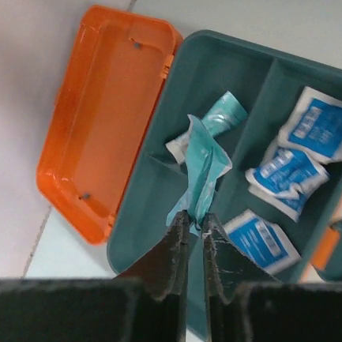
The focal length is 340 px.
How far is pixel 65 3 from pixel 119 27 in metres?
0.085

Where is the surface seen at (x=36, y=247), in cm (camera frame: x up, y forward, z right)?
(-12.2, 56.2, -21.5)

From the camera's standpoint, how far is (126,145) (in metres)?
0.350

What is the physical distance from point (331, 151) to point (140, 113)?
0.614 ft

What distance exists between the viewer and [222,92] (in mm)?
274

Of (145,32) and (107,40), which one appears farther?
(107,40)

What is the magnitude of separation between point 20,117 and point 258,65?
0.994 feet

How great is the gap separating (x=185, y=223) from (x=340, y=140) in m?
0.143

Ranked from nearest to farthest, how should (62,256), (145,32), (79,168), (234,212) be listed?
1. (234,212)
2. (145,32)
3. (79,168)
4. (62,256)

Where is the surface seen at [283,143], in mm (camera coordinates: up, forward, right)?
(20, 236, 80)

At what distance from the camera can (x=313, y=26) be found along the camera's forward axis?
0.332 meters

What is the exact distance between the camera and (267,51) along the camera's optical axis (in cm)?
22.8

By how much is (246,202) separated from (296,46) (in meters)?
0.186

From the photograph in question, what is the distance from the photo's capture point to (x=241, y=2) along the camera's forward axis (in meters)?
0.375

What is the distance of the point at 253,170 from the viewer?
23.8cm

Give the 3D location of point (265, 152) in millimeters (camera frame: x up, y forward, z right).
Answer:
(14, 249, 71)

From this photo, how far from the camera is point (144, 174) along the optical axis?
296 millimetres

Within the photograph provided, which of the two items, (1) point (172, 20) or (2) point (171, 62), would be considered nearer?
(2) point (171, 62)

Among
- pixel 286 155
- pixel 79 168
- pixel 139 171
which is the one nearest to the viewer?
pixel 286 155

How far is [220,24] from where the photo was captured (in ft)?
1.273

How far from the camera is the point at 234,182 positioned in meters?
0.258

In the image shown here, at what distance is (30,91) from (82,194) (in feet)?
0.463

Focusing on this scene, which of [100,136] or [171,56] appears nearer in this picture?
[171,56]
